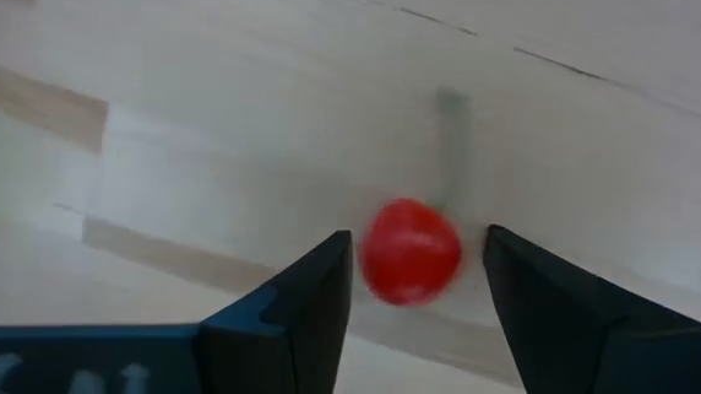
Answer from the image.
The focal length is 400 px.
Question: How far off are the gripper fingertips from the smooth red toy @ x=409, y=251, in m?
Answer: ~0.011 meters

